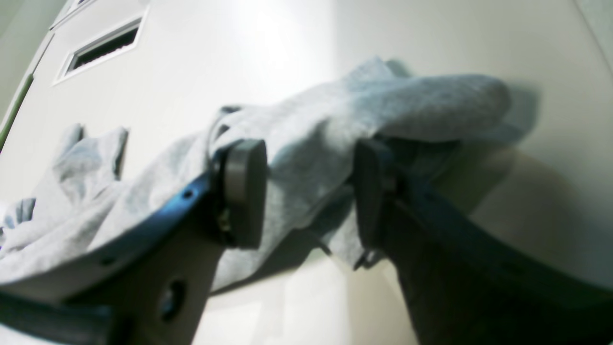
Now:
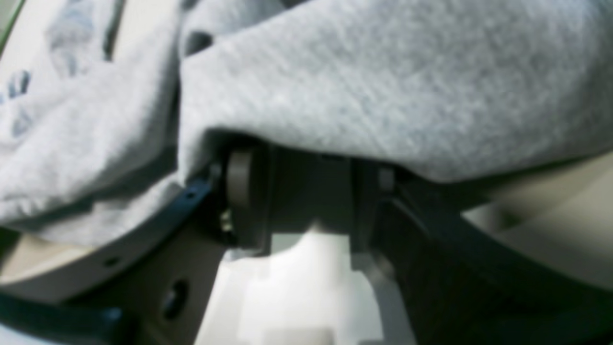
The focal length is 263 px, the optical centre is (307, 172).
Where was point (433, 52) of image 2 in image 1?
[274, 222]
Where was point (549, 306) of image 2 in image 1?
on the gripper
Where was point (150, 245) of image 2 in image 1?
on the gripper
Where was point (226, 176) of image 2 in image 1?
on the gripper
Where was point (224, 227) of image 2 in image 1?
on the gripper
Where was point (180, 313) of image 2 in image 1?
on the gripper
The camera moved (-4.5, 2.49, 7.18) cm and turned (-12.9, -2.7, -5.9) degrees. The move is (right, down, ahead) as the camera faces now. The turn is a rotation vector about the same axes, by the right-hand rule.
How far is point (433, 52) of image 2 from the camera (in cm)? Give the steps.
Same point in image 1: (274, 222)
Lens distortion: small
With the camera's turn undone = (274, 222) rotated by (12.9, 2.7, 5.9) degrees = (285, 159)
Parallax in x = 285 - 433 = -148 px
Pixels from centre = 285 - 307 = -22 px
Depth = (focal length × move right - pixels from centre × move ahead) / parallax = (263 × (-4.5) - (-22) × 7.18) / (-148) = (-1183.5 - (-157.96)) / (-148) = -1025.54 / (-148) = 6.9 cm
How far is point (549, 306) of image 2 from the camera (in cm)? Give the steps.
Same point in image 1: it moves with the camera, so can't triangulate
Estimated depth ≈ 4.3 cm
